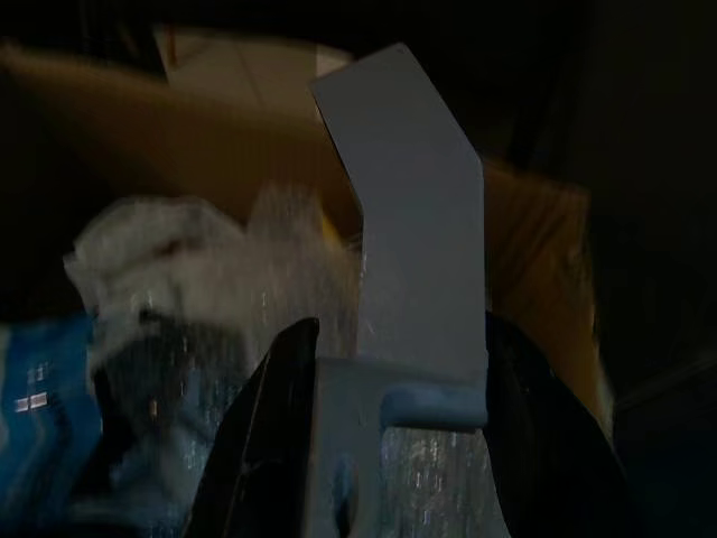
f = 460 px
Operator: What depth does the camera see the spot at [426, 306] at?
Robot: 3.4 in.
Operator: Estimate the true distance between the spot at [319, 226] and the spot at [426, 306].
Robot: 9.9 in.
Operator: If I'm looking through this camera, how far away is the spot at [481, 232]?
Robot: 3.7 in.
